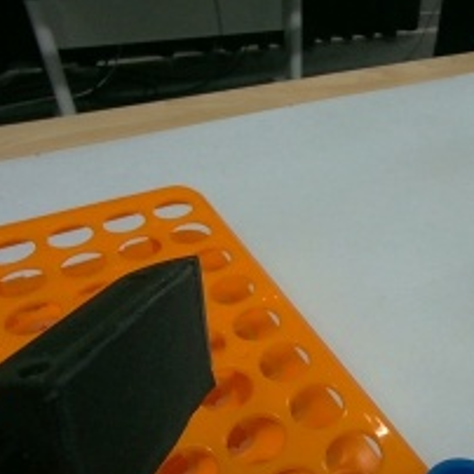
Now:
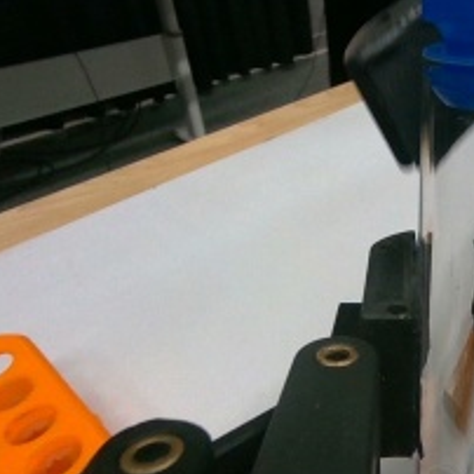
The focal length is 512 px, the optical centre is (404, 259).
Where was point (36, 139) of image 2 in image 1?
[146, 62]
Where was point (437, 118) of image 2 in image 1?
moved
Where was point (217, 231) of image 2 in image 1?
[347, 154]
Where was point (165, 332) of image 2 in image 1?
[298, 227]
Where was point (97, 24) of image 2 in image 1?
out of view
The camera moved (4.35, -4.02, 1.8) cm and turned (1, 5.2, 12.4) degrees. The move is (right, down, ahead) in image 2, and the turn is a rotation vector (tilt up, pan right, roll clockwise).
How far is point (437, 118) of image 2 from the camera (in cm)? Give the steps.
Match in image 1: it moved, so can't triangulate
Depth ≈ 6.5 cm
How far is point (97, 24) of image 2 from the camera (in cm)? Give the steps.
Match in image 1: out of view, so can't triangulate
Depth ≈ 178.2 cm
